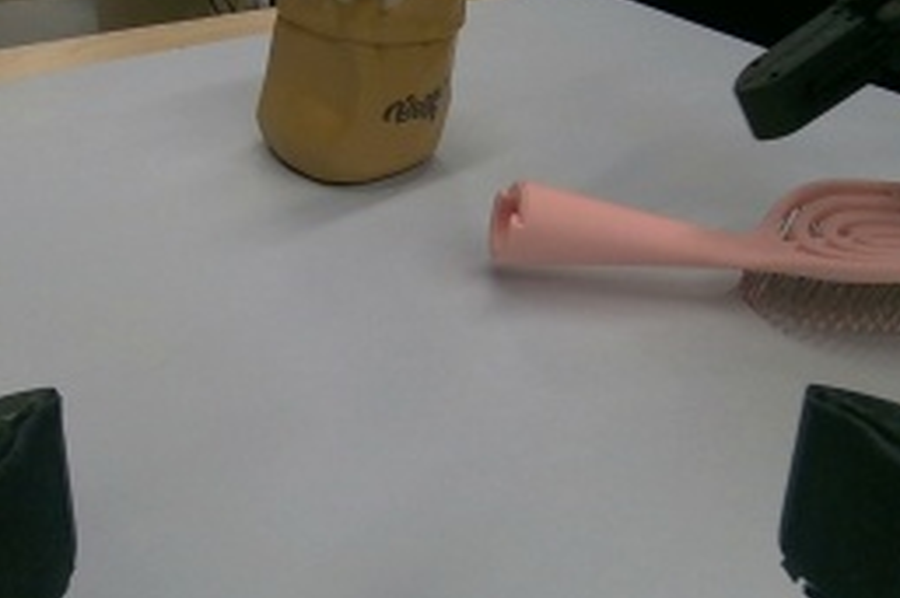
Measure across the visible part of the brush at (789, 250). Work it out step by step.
True size ~ 5.0 cm
Edge pixels: (787, 319), (792, 193)
Apparent size = sqrt((792 - 787)**2 + (319 - 193)**2) = 126 px
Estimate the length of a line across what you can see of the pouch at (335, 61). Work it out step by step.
True size ~ 7.5 cm
Edge pixels: (272, 50), (451, 83)
Apparent size = sqrt((451 - 272)**2 + (83 - 50)**2) = 182 px
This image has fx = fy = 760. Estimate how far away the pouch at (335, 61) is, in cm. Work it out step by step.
Distance = focal length * true size / apparent size = 760 * 7.5 / 182 = 31.3 cm
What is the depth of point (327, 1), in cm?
27.9
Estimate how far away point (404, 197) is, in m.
0.33
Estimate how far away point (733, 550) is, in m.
0.20
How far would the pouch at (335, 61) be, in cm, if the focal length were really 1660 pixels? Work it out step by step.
Distance = focal length * true size / apparent size = 1660 * 7.5 / 182 = 68.4 cm
